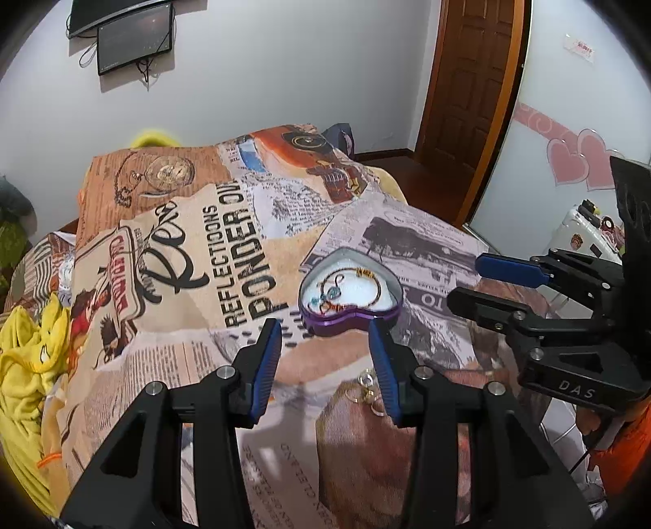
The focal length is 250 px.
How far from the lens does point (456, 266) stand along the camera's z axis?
0.984ft

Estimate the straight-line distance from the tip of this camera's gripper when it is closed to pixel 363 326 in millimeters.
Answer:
110

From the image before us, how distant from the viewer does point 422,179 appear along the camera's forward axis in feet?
6.103

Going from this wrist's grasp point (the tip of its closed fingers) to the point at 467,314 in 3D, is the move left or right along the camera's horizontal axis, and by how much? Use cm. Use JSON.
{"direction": "right", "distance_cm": 8.4}

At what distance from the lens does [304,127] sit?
2.476 feet

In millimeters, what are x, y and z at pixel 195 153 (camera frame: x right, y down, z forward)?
(-409, -342, 652)

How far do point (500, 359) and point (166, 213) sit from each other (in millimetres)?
535

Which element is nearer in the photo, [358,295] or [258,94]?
[358,295]

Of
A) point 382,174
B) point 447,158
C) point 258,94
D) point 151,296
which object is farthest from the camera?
point 447,158

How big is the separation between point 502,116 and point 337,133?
0.959 m

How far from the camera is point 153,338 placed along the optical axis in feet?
0.608

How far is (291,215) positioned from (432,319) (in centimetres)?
25.2

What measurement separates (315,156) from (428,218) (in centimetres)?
41.5

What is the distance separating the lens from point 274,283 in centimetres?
28.6

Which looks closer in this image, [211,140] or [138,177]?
[138,177]

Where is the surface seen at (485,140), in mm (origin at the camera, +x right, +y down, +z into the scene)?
(1161, -892, 1393)

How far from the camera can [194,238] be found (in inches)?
12.40

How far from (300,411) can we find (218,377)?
12.5cm

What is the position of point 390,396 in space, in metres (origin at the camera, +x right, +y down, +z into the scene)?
(0.020, 0.042, 0.069)

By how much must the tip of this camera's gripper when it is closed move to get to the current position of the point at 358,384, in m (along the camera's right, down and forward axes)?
(0.028, 0.072, 0.069)

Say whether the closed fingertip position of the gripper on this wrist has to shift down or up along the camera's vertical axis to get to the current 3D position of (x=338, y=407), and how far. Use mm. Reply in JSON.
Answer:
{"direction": "down", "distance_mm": 83}

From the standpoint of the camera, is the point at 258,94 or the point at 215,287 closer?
the point at 215,287

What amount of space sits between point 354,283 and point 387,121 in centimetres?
197.1

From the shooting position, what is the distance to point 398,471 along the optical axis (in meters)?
0.133

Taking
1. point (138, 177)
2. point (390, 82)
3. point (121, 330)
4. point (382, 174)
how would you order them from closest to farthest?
point (121, 330) → point (138, 177) → point (382, 174) → point (390, 82)

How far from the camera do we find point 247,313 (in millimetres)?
253

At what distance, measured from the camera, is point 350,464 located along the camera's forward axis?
13.7 cm
